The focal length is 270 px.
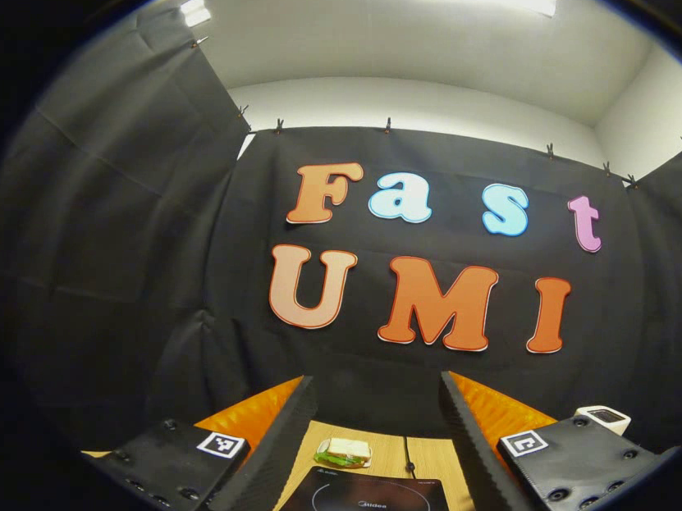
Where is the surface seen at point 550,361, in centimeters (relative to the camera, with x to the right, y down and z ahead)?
(63.8, 37.9, 55.7)

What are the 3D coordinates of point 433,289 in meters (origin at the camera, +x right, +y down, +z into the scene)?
(0.275, 0.115, 0.742)

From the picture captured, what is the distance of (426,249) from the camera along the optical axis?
2.570 feet

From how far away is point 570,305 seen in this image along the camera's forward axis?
23.17 inches

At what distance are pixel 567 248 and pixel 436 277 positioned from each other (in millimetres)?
503

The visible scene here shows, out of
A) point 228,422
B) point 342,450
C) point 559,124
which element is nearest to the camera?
point 228,422

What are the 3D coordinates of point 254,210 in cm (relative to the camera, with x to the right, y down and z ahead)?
(-33.0, -19.3, 94.8)

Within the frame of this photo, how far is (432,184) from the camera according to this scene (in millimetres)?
844

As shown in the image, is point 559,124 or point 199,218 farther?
point 559,124

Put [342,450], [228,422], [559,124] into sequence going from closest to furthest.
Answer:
[228,422] → [342,450] → [559,124]

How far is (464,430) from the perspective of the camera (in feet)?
0.25

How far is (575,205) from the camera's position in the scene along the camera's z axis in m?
0.68

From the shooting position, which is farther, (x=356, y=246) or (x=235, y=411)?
(x=356, y=246)

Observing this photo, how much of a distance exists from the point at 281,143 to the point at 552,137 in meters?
2.11

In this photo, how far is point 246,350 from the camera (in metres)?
0.86

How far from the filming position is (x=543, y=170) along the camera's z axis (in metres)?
0.75

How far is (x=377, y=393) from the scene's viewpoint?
2.360 ft

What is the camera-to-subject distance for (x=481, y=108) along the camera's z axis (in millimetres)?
1598

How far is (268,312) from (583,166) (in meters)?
1.46

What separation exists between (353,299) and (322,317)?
0.12 m

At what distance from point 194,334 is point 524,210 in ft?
4.18

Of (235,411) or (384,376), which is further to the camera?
(384,376)

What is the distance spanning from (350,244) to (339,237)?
46mm
